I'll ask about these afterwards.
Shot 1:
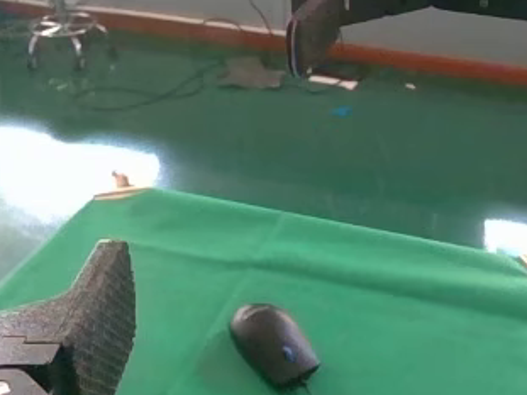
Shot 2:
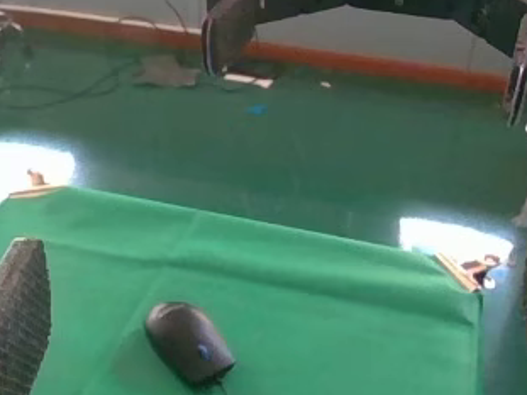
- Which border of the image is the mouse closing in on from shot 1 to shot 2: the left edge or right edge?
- Left edge.
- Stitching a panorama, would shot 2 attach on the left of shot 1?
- No.
